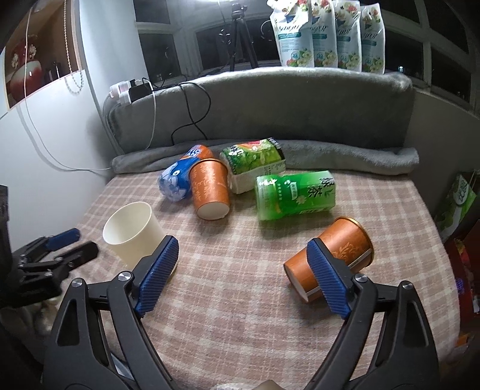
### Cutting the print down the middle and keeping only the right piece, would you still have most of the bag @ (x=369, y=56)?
yes

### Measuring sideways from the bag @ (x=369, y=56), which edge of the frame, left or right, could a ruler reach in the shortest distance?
right

